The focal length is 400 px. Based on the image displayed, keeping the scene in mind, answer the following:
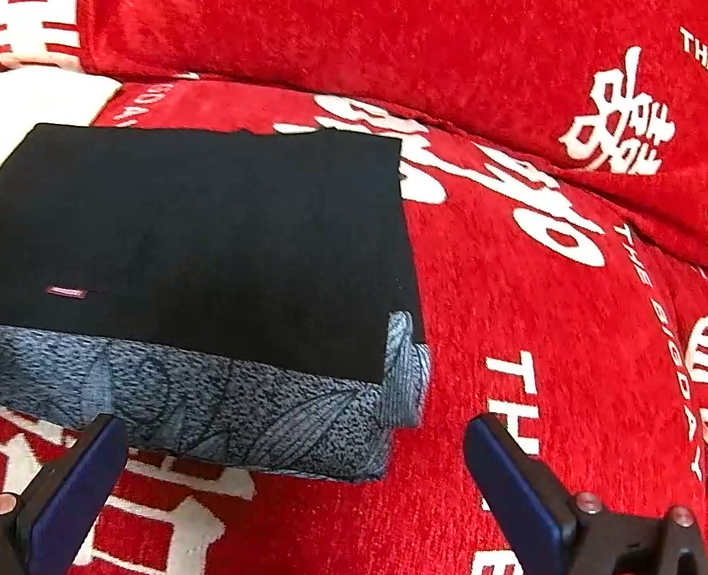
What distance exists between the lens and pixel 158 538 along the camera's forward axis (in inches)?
6.00

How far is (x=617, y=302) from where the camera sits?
0.335m

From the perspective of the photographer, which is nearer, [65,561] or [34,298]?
[65,561]

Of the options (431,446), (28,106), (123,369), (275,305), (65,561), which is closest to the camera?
(65,561)

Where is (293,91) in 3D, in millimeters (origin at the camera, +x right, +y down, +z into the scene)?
(-64, -230, 424)

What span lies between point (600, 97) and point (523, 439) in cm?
39.5

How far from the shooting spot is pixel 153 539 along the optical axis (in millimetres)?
152

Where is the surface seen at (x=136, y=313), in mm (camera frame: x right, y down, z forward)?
(-91, 11, 151)

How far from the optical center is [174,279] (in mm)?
166

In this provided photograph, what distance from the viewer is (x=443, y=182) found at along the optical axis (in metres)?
0.361

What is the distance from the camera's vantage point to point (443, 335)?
25.1cm

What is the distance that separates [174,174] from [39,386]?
13.4 centimetres

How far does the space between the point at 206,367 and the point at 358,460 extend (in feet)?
0.228

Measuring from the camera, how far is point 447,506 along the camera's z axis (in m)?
0.192

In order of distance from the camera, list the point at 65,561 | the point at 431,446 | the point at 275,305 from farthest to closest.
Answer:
the point at 431,446
the point at 275,305
the point at 65,561

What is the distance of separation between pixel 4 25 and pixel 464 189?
629 mm

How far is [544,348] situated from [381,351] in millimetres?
166

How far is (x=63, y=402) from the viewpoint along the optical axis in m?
0.127

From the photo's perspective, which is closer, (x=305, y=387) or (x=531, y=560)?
(x=531, y=560)

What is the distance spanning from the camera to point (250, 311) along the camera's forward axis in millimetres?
166

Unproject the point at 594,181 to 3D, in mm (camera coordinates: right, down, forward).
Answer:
(323, -141, 451)

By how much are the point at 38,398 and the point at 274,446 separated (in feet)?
0.338

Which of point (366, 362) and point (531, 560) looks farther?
point (366, 362)
